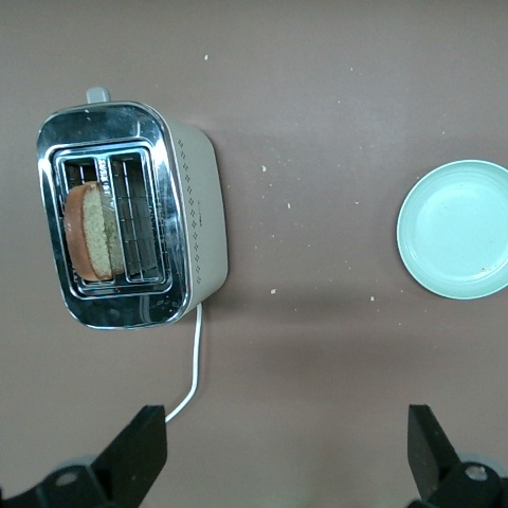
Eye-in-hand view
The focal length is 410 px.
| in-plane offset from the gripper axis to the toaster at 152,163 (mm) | left by 160 / up by 138 |
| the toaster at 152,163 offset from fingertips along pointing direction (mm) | 278 |
